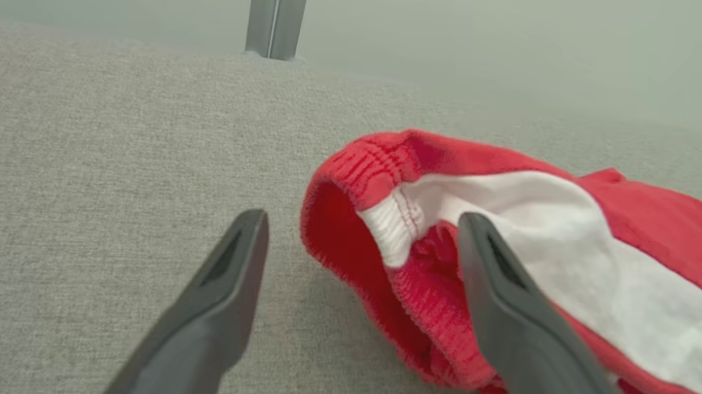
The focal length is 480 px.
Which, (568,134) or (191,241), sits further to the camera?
(568,134)

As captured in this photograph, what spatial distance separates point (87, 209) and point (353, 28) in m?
0.571

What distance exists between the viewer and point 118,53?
12.90 inches

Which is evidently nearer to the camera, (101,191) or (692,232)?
(692,232)

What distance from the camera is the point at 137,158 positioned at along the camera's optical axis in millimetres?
237

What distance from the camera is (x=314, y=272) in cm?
21.0

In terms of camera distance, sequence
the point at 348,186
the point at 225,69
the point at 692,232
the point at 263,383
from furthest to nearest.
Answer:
the point at 225,69, the point at 692,232, the point at 263,383, the point at 348,186

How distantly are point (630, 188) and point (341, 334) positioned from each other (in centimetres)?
14.4

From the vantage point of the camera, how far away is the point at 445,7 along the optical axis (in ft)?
2.318

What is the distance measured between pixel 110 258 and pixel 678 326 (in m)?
0.208

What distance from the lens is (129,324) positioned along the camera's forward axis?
0.170 m

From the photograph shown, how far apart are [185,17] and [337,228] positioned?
59.2 cm

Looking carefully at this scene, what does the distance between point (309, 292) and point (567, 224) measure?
110mm

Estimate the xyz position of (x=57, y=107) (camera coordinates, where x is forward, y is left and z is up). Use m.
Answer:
(0.254, 0.158, 0.048)

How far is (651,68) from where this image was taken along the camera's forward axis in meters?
0.855

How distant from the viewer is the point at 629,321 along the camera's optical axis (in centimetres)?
14.6

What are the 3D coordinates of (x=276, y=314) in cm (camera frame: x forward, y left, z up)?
(18.9, 2.9, -4.7)

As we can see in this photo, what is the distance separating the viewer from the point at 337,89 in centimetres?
36.7

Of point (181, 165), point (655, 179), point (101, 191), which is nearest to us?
point (101, 191)

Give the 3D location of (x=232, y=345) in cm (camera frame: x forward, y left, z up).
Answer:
(8.4, 2.1, -2.6)

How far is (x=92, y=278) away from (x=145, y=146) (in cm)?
8.9

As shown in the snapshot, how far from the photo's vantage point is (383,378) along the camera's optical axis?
0.591ft

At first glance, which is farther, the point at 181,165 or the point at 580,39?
the point at 580,39
